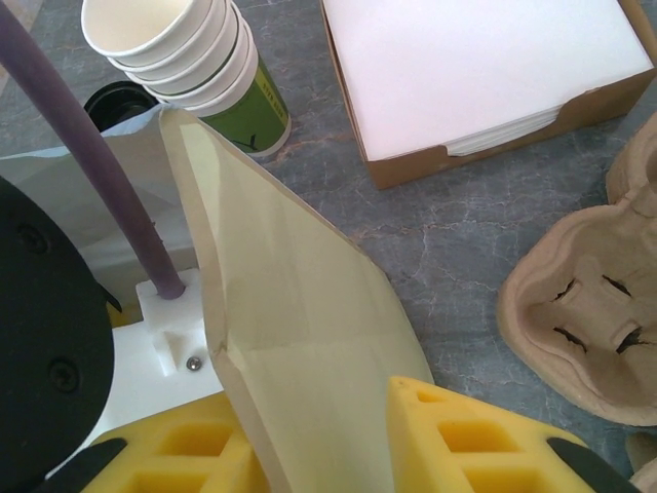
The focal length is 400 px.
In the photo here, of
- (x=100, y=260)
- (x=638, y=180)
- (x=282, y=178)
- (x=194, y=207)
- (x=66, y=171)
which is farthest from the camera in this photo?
(x=282, y=178)

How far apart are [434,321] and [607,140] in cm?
19.5

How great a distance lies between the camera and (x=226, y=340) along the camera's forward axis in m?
0.067

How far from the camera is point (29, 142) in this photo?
50.5 cm

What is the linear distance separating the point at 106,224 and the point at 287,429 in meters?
0.092

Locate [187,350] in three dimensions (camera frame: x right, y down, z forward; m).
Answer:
(-0.049, 0.036, 0.134)

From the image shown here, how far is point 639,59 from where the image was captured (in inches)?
10.47

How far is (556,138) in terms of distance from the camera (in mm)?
320

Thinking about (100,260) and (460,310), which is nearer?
(100,260)

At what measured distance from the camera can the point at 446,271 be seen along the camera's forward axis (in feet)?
1.052

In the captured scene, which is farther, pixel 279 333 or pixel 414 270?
pixel 414 270

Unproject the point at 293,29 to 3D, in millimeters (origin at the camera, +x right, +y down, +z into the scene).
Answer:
(-42, -227, 424)

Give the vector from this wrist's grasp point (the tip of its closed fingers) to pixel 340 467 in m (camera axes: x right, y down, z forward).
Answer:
(0.001, 0.012, -0.010)

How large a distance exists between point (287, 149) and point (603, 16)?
0.878 feet

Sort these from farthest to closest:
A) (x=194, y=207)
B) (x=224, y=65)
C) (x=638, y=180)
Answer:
1. (x=224, y=65)
2. (x=638, y=180)
3. (x=194, y=207)

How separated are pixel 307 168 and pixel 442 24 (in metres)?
0.165

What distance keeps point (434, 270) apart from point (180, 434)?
27.7 cm

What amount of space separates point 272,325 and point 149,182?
5.5 cm

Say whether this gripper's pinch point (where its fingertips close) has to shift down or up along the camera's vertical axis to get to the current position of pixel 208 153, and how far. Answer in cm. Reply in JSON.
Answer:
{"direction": "up", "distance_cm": 5.5}

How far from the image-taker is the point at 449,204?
13.08 inches

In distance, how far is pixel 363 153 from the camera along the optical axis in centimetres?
30.8

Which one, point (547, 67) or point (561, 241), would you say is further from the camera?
point (547, 67)

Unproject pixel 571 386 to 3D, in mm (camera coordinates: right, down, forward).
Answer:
(128, 77, 214)

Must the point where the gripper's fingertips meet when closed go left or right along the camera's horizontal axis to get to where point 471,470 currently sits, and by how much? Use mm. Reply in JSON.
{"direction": "right", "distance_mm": 19}

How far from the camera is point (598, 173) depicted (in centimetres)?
30.5

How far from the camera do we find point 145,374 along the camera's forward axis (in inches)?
5.35

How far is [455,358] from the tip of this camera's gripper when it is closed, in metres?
0.236
